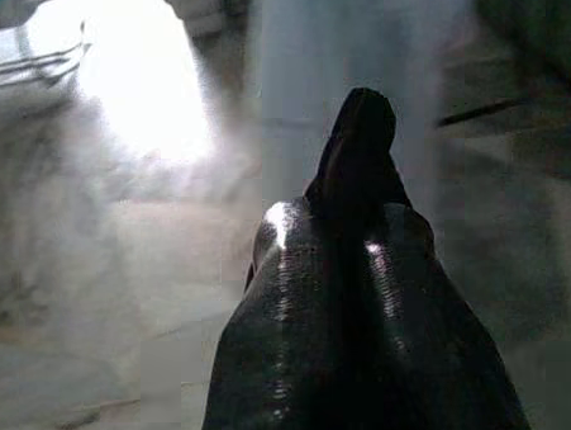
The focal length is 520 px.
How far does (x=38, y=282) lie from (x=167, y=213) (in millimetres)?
274

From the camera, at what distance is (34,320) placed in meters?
0.947

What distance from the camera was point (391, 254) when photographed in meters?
0.072

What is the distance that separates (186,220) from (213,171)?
144mm

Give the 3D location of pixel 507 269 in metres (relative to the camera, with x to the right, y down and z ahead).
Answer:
(0.366, 0.090, 0.838)

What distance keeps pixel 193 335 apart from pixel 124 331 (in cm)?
12.5

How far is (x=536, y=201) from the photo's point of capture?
0.910m

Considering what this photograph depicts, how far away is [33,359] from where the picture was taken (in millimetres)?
895

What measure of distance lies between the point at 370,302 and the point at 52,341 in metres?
0.961

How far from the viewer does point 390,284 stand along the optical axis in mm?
67

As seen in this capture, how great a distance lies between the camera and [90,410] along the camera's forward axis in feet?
2.702

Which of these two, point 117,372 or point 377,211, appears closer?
point 377,211

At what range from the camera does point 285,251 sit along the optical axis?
0.074m

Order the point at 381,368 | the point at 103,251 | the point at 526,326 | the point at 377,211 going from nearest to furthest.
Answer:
the point at 381,368 → the point at 377,211 → the point at 526,326 → the point at 103,251

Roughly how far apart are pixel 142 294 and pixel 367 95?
0.906 meters

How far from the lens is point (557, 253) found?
0.839 meters

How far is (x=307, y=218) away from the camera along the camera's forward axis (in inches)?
3.20

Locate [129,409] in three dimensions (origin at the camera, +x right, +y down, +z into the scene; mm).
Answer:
(-240, 299, 813)

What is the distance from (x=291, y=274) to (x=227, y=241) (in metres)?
0.926

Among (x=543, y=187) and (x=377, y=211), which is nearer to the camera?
(x=377, y=211)

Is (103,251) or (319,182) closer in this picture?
(319,182)

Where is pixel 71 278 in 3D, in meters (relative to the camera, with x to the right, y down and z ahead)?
(-0.406, 0.120, 0.997)

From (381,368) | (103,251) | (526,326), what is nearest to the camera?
(381,368)
